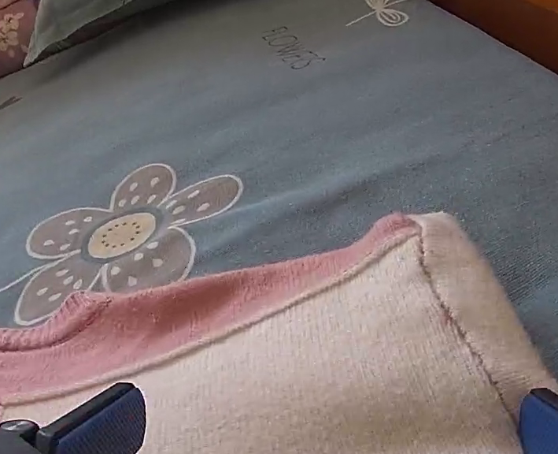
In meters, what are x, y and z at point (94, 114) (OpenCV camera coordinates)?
(-0.177, -0.107, 0.536)

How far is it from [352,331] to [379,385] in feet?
0.079

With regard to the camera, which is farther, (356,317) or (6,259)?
(6,259)

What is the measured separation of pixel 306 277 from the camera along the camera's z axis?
21.5 cm

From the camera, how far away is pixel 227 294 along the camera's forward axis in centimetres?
23.2

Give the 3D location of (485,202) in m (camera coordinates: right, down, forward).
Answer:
(0.102, -0.013, 0.282)

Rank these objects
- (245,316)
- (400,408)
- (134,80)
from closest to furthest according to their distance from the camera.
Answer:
1. (400,408)
2. (245,316)
3. (134,80)

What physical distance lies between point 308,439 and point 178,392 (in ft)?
0.178

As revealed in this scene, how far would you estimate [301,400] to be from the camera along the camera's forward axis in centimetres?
16.8

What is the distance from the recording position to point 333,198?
12.60 inches

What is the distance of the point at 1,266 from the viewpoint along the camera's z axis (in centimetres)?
37.9

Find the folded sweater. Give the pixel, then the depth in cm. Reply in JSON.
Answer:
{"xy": [324, 385], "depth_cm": 16.8}

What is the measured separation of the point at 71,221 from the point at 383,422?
1.006 ft

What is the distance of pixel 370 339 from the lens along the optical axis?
6.82 inches

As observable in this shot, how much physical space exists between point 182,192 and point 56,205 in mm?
113

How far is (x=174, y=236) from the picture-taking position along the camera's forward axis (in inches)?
13.45

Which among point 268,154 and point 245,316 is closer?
point 245,316

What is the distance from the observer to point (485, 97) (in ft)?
1.200
